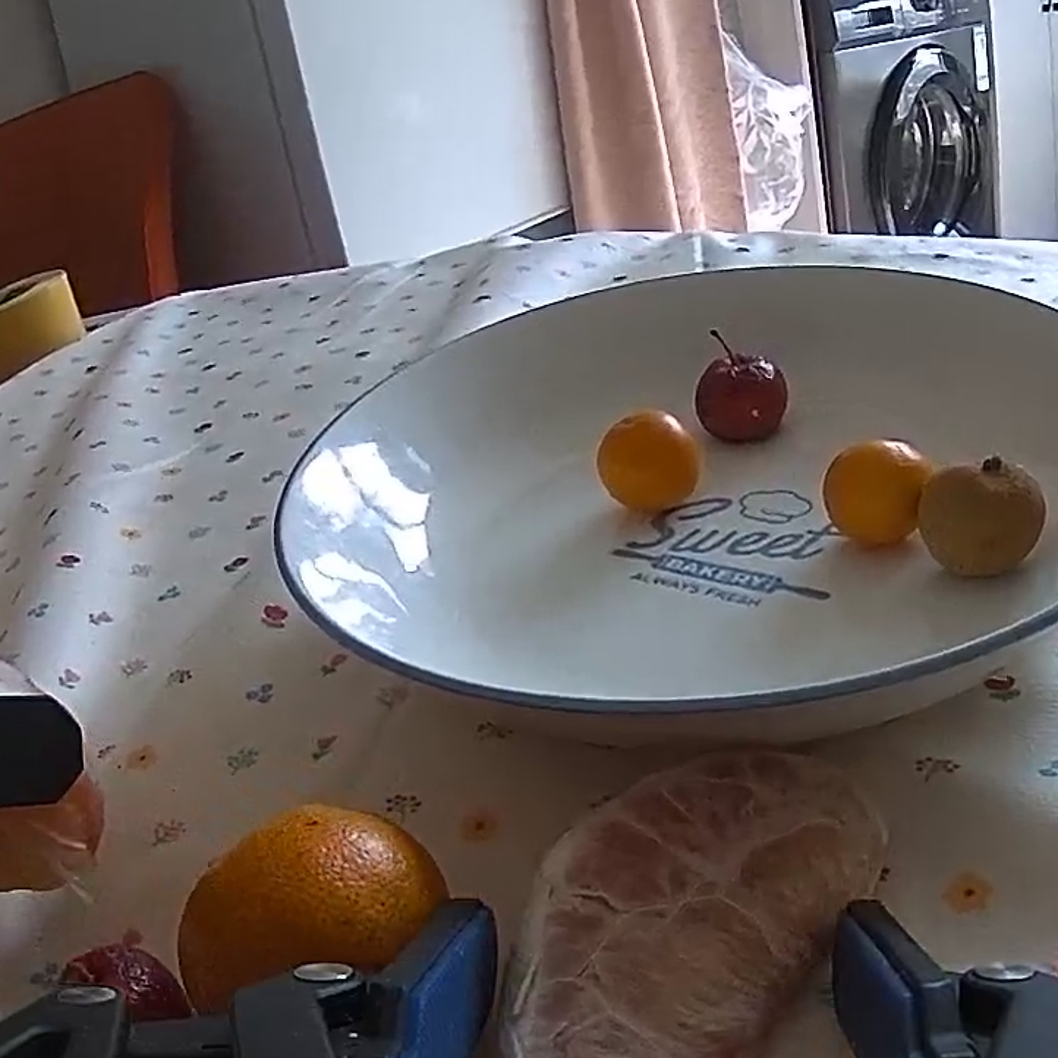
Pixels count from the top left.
- How far is the white plate near (454,538) away from the small red fruit near (740,399)?
- Approx. 8.4 cm
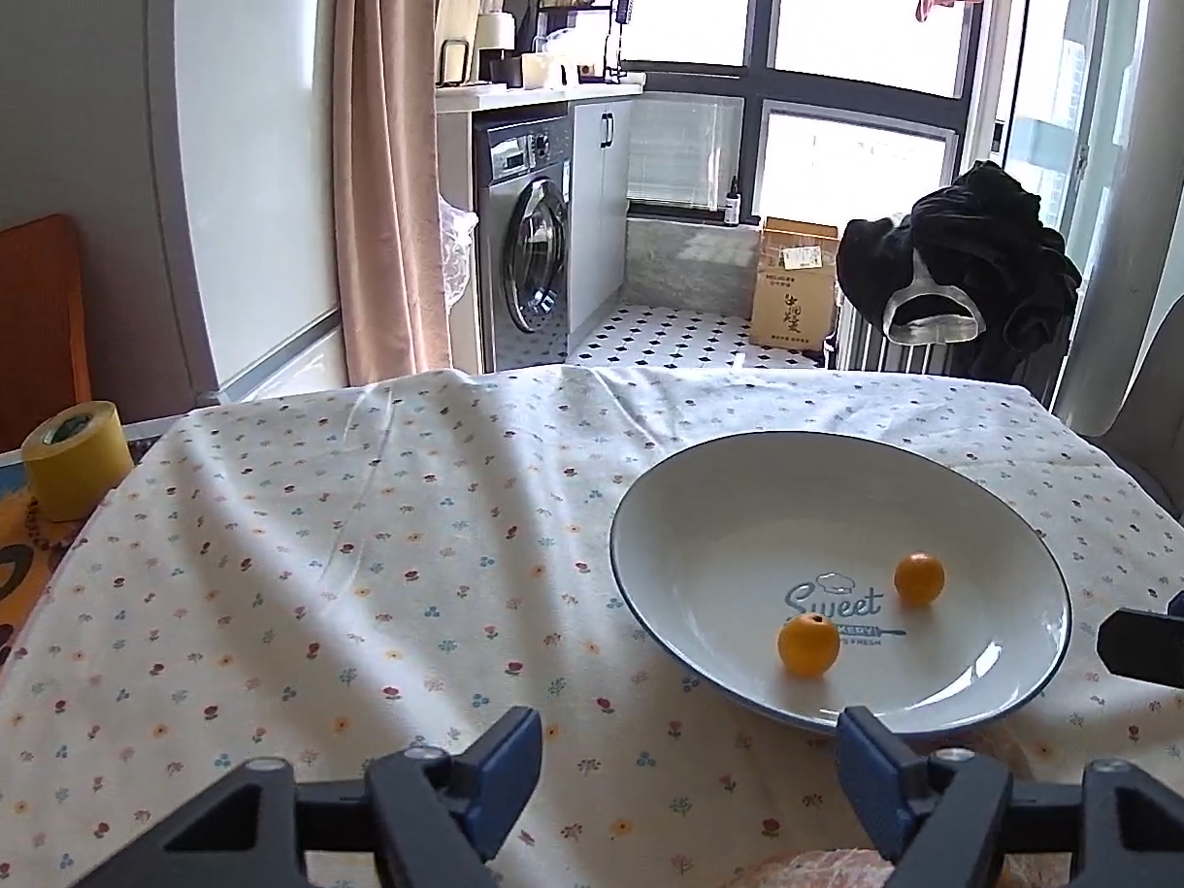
- How far is the white plate near (750,530) away from the smaller orange near (809,640)?
- Approx. 8.9 cm
